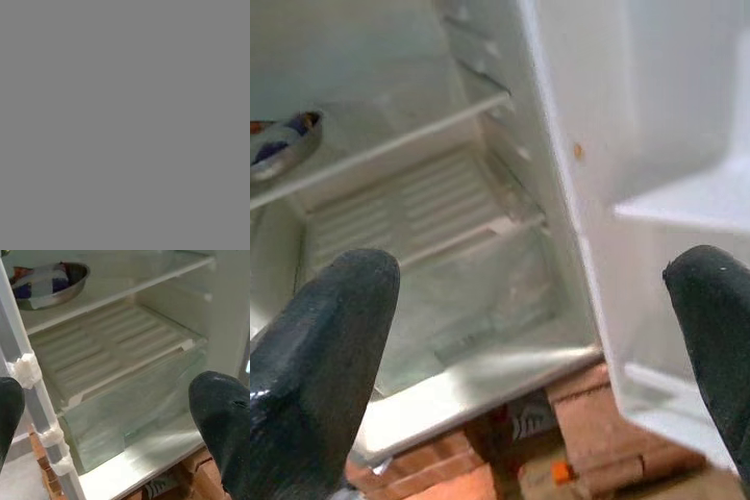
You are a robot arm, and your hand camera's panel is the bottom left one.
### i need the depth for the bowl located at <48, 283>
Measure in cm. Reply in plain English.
The bowl located at <48, 283> sits about 46 cm away.

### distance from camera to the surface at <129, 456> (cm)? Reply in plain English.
About 70 cm from the camera.

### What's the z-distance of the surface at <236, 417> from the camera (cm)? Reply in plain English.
It's about 7 cm away.

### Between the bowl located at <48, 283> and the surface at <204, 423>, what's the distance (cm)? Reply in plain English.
Around 43 cm, point to point.

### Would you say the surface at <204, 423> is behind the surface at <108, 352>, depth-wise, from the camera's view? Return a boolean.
false

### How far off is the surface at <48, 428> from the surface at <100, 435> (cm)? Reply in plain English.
24 cm or so.

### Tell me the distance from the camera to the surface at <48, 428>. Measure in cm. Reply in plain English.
Somewhere near 41 cm.

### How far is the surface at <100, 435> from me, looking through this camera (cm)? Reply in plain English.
Close to 63 cm.

